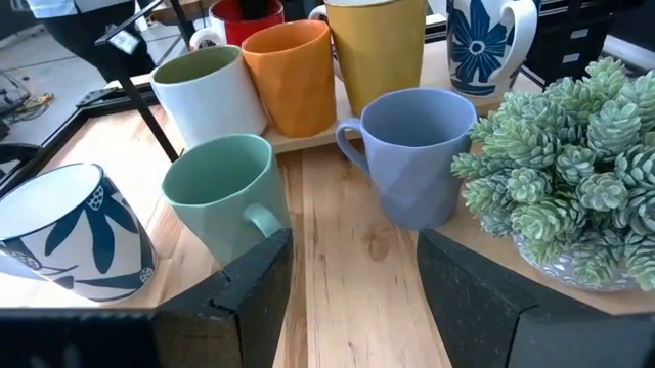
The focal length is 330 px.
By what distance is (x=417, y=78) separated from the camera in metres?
0.339

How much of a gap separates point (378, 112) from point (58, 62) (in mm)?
5954

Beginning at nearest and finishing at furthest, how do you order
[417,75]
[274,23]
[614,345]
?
[614,345] < [417,75] < [274,23]

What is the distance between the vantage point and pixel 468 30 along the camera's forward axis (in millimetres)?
319

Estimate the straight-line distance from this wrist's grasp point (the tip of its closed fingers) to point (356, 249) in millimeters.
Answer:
190

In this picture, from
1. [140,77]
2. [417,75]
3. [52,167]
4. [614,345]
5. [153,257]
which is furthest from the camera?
[140,77]

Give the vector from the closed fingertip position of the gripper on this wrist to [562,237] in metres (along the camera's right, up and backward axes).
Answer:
(0.120, -0.009, -0.074)

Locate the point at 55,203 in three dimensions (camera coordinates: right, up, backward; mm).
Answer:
(-202, -13, -241)

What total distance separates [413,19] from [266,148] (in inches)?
6.72

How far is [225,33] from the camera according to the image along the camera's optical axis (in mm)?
380

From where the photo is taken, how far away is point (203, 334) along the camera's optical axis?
0.045 metres

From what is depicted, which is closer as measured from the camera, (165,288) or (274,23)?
(165,288)

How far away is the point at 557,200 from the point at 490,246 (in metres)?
0.108

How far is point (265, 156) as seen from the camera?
0.278 meters

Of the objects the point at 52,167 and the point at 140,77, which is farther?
the point at 140,77

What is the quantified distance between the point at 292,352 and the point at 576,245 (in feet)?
0.634

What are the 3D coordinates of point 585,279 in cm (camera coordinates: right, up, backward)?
(13.5, -4.9, -17.3)

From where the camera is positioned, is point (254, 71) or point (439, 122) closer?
point (439, 122)

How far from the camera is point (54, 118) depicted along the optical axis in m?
3.106

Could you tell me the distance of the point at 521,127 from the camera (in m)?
0.179

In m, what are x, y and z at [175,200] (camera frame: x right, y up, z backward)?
(-0.117, -0.011, -0.250)

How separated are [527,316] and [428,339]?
19.3cm

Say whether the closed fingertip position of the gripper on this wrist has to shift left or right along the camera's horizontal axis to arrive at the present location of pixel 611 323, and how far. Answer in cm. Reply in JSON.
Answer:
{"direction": "right", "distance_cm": 2.6}

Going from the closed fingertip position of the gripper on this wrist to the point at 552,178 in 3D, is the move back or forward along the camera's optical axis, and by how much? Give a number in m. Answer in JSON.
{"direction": "forward", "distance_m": 0.075}

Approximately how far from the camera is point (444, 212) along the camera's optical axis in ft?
0.936

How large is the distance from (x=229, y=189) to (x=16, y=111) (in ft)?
14.719

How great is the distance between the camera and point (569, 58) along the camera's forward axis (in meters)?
0.611
